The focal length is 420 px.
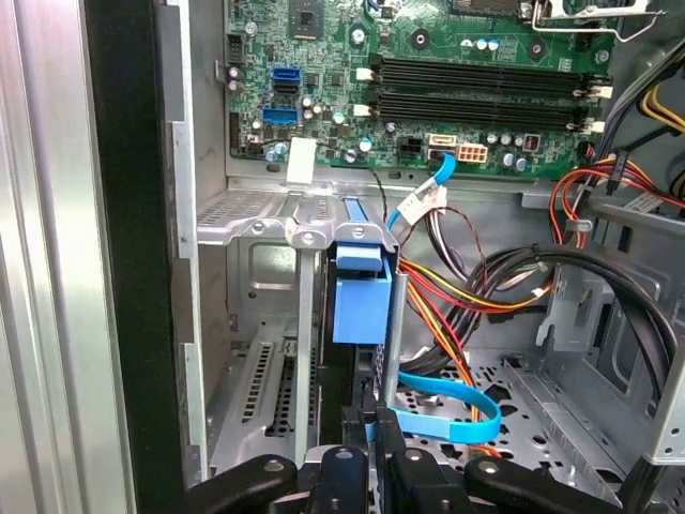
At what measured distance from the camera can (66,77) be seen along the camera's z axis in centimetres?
12.0

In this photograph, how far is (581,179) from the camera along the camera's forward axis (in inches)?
11.19

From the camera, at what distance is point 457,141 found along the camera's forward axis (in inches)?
10.99

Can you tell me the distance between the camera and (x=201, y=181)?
23.4 cm

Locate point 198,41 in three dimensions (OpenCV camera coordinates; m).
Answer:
(-0.074, -0.114, 0.216)

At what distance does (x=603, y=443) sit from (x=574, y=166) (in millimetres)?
179

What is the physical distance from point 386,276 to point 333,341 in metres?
0.032

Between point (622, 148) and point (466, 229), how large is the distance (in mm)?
121

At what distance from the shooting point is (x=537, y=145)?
27.8 centimetres

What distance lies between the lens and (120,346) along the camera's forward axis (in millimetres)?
144

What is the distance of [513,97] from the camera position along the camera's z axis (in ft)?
0.893

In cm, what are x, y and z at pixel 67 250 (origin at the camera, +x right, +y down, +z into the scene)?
(-8.7, -0.4, 13.2)

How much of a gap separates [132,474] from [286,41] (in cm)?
24.3

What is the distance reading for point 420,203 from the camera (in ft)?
0.793

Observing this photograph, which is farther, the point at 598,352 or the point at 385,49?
the point at 598,352

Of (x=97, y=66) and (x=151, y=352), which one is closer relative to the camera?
(x=97, y=66)

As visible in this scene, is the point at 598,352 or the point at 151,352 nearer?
the point at 151,352
